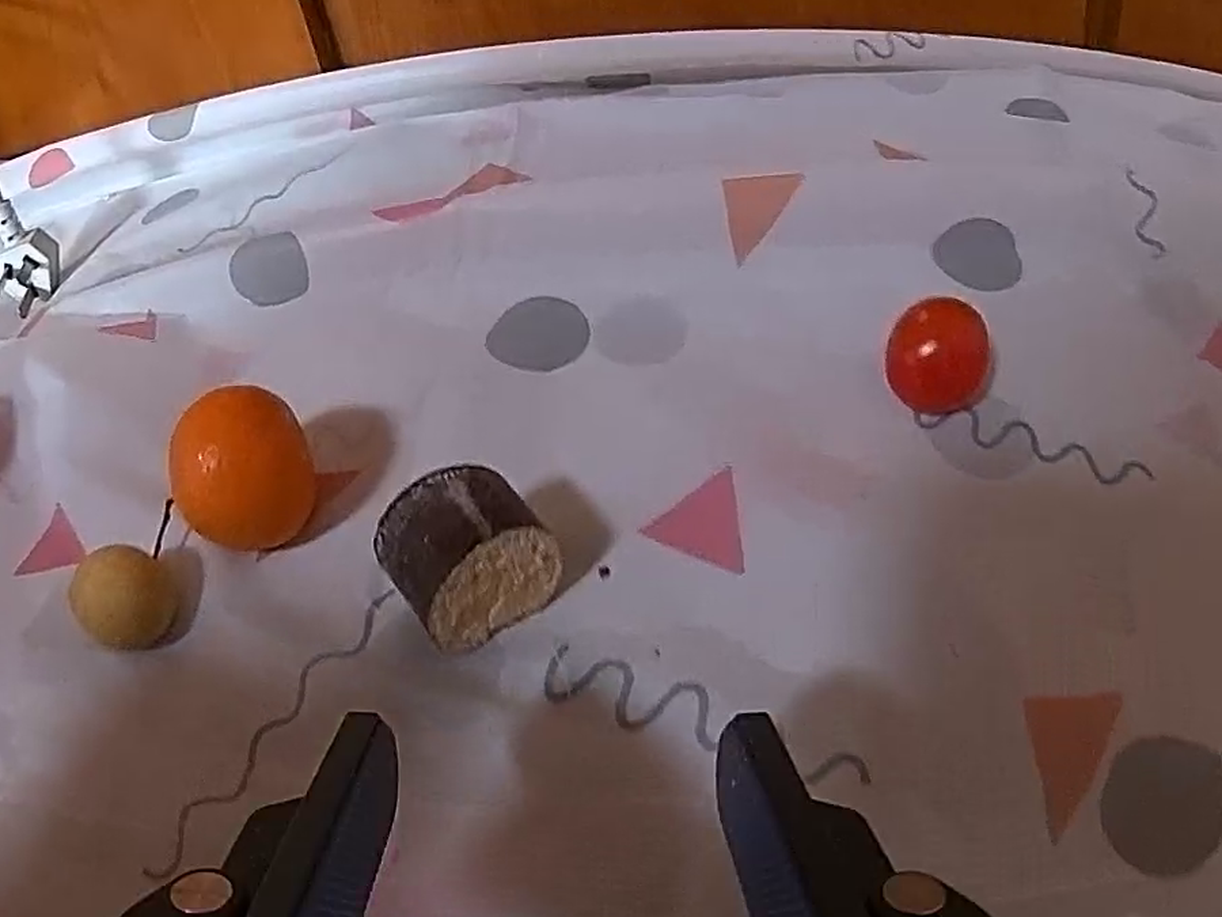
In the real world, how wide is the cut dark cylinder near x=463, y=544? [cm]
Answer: about 3.1 centimeters
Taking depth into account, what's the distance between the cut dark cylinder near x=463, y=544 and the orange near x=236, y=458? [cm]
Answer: about 6.3 centimeters
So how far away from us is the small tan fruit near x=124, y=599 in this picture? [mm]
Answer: about 178 millimeters
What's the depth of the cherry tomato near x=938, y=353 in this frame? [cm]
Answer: about 19.2 centimeters
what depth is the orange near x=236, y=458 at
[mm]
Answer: about 184 millimeters
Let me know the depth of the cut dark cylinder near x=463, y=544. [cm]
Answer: about 16.2 centimeters
